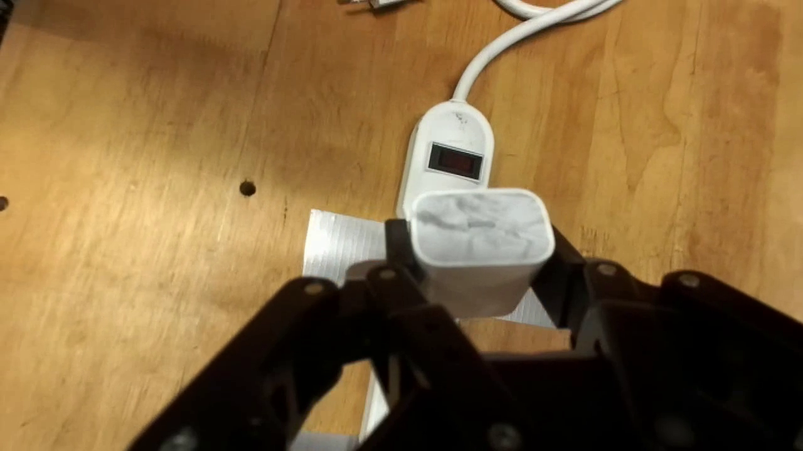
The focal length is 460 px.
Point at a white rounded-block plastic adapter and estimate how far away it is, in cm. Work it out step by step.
Location: (480, 229)
Opposite edges: (415, 257), (554, 247)
Size in pixels = √((554 − 415)² + (257 − 247)²) = 139 px
Physical size ≈ 4.4 cm
Distance from the camera = focal length × physical size ÷ size in pixels = 460 × 4.4 ÷ 139 = 14.6 cm
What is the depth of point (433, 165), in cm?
27.2
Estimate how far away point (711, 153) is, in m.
0.351
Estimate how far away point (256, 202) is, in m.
0.283
